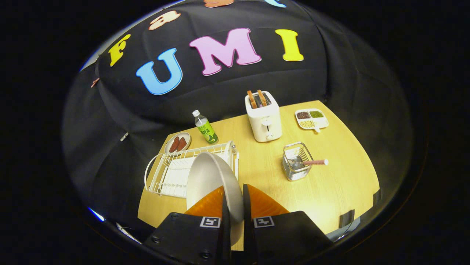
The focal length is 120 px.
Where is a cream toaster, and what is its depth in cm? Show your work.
Pixel: (263, 114)
Endpoints: (248, 118), (279, 111)
Span in pixels = √((279 - 248)² + (118 - 111)²) = 32 px
Actual span ≈ 11.8 cm
Depth = focal length × actual span / span in pixels = 120 × 11.8 / 32 = 44.2 cm
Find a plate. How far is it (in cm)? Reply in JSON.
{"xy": [185, 135], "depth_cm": 70.4}
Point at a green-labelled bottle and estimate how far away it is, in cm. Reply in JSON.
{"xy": [203, 124], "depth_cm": 50.9}
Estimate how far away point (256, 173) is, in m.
0.411
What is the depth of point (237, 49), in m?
0.490
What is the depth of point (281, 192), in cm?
32.7
